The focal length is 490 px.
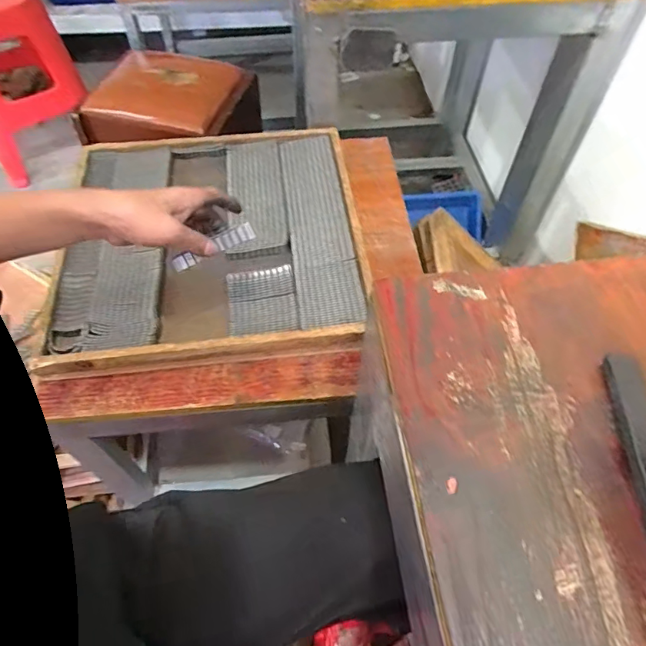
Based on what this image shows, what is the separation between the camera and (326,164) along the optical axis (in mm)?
762

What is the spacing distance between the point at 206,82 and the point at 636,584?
1.244m

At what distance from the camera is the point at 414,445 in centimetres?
31.7

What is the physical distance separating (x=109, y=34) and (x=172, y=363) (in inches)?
74.12

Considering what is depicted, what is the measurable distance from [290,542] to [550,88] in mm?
910

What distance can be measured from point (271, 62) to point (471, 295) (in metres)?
1.936

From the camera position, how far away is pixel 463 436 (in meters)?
0.319

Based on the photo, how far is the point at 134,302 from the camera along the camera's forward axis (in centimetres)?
61.1

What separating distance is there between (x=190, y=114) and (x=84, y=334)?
740 mm

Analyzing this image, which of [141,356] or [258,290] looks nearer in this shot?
[141,356]

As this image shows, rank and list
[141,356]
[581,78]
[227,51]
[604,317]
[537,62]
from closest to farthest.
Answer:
[604,317] < [141,356] < [581,78] < [537,62] < [227,51]

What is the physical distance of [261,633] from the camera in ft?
1.322

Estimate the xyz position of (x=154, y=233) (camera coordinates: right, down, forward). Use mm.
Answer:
(-148, -79, 432)

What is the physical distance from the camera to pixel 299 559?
0.412 m

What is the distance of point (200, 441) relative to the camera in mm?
1071

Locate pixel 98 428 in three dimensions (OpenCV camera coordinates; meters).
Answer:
(-0.274, 0.129, 0.596)

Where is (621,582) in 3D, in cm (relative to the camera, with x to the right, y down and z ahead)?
(16.5, 14.3, 27.0)

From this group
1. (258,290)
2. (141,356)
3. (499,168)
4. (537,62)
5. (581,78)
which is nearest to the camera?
(141,356)

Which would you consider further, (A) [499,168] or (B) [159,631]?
(A) [499,168]

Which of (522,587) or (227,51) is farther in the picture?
(227,51)

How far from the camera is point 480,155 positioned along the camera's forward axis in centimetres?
143.1

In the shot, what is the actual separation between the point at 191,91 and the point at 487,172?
84.3 centimetres

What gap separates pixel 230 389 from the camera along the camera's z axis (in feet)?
1.931
